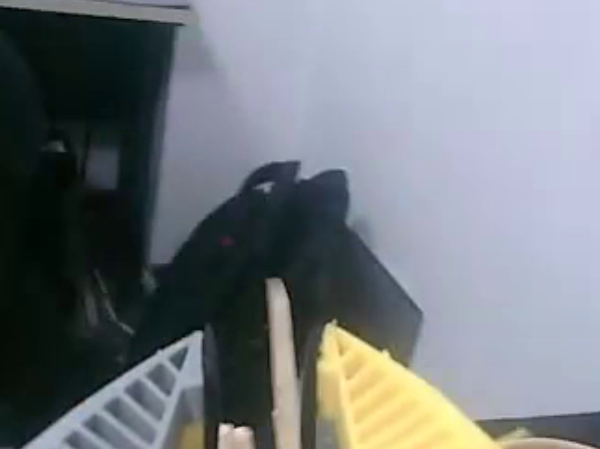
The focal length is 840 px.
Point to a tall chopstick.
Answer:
[281,407]

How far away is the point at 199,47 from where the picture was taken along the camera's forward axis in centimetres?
175.5

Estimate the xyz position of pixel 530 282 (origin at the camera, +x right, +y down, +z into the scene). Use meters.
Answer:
(0.267, 0.068, 0.980)

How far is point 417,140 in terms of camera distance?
46.30 inches

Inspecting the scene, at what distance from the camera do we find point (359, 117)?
4.326 feet

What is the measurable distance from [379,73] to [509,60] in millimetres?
303

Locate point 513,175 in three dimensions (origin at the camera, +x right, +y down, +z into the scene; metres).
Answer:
(0.252, -0.058, 0.994)

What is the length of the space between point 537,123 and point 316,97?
574 millimetres

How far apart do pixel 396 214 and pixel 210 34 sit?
2.315 feet

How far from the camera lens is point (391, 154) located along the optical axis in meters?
1.242

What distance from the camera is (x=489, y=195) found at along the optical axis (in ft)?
3.407

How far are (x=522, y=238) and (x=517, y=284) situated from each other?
57 mm

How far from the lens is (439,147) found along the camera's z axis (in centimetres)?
112.9

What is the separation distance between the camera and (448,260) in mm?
1129

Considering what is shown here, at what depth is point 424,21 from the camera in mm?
1145
